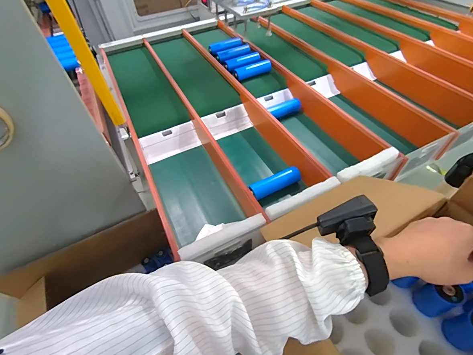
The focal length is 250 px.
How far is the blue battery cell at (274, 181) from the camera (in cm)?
60.5
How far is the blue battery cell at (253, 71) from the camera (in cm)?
87.7
